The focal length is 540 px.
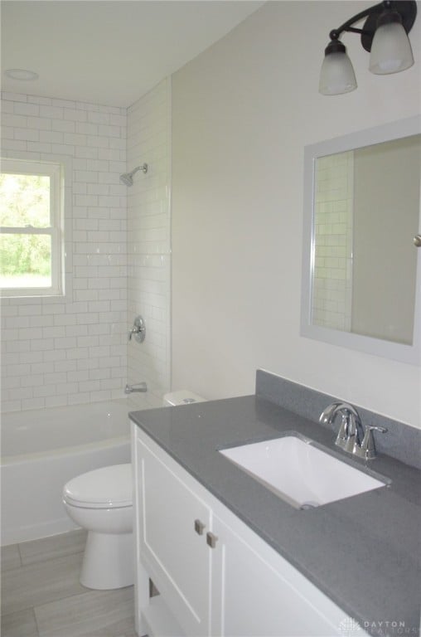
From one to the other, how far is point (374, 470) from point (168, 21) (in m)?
2.09

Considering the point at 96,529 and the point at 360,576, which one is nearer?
the point at 360,576

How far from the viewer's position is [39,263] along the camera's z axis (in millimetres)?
3891

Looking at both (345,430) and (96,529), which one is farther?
(96,529)

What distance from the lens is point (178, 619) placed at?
1.79m

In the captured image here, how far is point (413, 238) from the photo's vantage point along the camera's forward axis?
5.10ft

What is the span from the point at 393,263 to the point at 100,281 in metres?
2.75

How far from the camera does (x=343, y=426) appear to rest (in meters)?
1.71

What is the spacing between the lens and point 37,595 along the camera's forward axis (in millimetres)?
2467

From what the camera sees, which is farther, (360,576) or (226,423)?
(226,423)

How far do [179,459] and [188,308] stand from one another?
151 centimetres

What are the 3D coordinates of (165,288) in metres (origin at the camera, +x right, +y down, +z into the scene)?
(-0.28, -0.19, 3.35)

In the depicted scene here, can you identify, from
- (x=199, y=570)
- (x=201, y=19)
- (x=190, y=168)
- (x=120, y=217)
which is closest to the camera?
(x=199, y=570)

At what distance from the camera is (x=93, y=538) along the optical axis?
2566mm

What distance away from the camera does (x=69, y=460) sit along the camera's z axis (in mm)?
3078

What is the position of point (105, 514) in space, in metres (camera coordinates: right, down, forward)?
(-0.47, 0.88, 2.40)

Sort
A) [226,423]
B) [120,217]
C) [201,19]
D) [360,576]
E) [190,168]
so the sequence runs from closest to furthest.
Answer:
[360,576]
[226,423]
[201,19]
[190,168]
[120,217]

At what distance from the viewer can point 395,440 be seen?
163cm

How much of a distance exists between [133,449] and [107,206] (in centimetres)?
235

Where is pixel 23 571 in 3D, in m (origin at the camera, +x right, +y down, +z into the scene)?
(-0.93, 1.25, 2.67)

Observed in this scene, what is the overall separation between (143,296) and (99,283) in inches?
18.1

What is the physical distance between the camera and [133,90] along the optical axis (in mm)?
3502

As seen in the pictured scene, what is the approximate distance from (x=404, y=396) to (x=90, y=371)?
285cm
